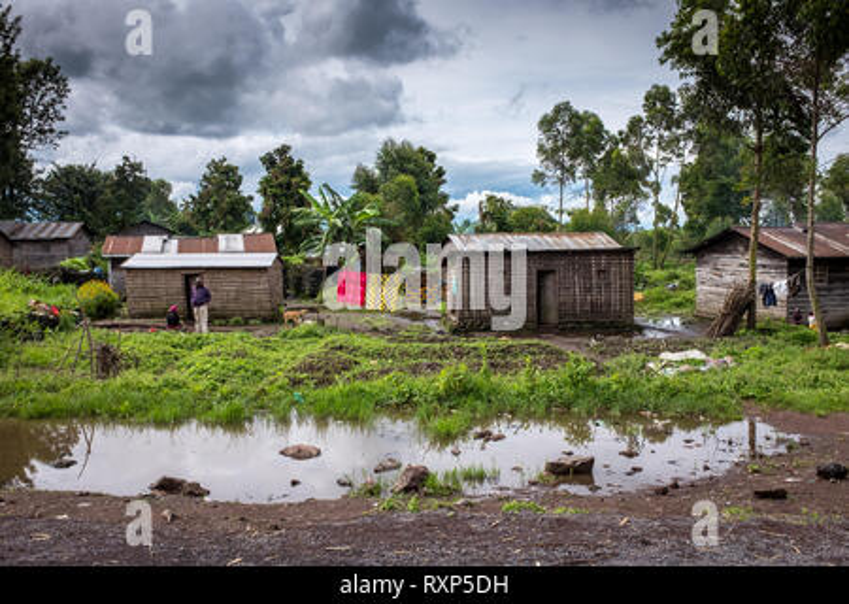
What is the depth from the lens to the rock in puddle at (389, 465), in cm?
725.0
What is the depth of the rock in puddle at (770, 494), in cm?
597.1
